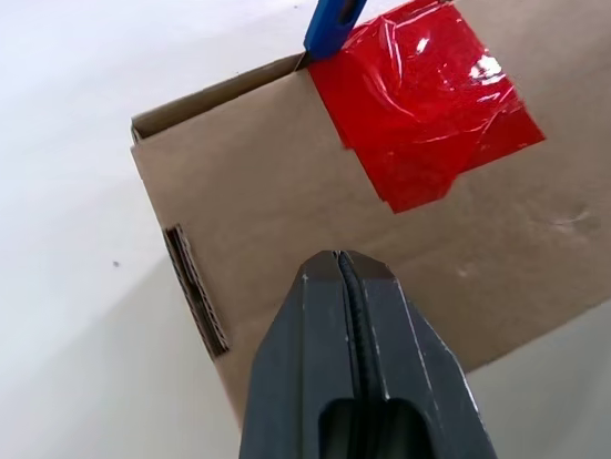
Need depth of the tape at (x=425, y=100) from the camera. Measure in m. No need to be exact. 0.12 m.
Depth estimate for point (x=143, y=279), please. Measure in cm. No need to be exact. 16 cm.
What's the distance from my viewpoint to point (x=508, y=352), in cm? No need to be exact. 10 cm.
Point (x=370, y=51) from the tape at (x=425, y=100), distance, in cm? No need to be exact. 2 cm.
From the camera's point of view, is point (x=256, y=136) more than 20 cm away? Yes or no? No.
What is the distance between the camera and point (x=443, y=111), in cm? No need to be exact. 11 cm.
